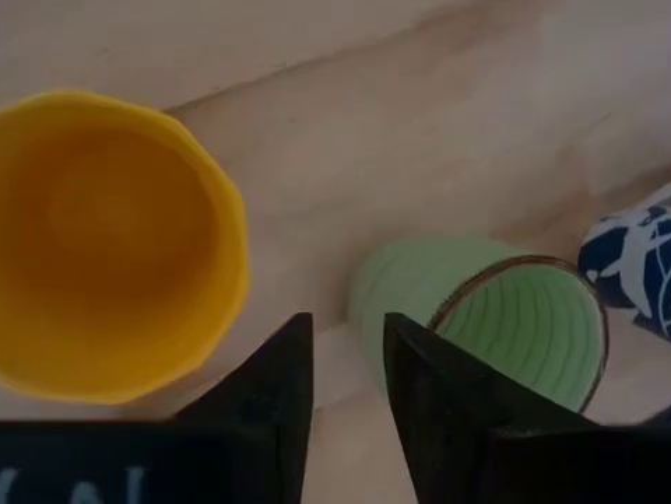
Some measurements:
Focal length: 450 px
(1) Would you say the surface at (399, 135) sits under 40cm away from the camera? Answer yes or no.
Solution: Yes.
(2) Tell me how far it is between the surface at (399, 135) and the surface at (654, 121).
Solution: 18.5cm.
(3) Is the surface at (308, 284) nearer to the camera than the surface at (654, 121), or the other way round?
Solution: The surface at (308, 284).
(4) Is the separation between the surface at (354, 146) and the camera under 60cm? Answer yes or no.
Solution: Yes.
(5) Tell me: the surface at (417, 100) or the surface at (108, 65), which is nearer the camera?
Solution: The surface at (108, 65).
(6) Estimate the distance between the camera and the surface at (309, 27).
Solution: 21.8cm.
